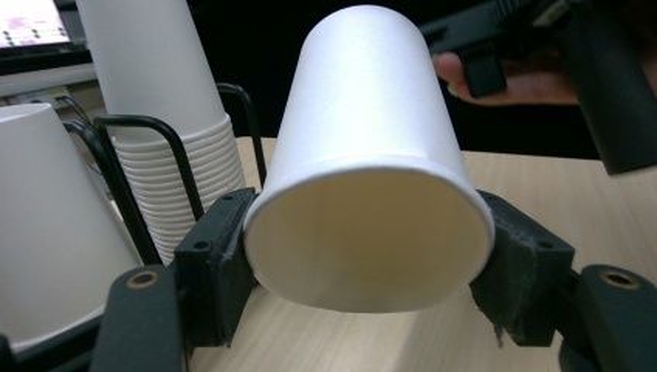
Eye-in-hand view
**Question:** The spot at (468, 59) is how far from the camera?
**Answer:** 18.0 centimetres.

**Question:** What is the distance between the camera and the cup at pixel (372, 169)?
**Answer:** 5.9 centimetres.

**Question:** Along the viewing direction, how far away is the spot at (420, 354)?
**Answer:** 18.0 centimetres.

**Question:** does the spot at (271, 278) sit further than 10 centimetres away from the lens
Return a boolean.
**Answer:** False

**Question:** whether the spot at (639, 161) is farther from the viewer than the spot at (381, 51)
Return a boolean.
**Answer:** True

**Question:** depth of the spot at (270, 270)
**Answer:** 7.9 centimetres.

**Question:** Checking: how far is the spot at (462, 251) from my camera right now?
**Answer:** 7.2 centimetres.

